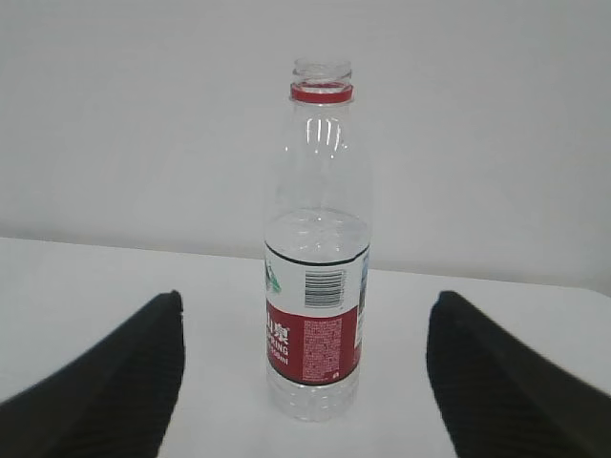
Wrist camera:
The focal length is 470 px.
The breadth of the bottle is about 6 cm.
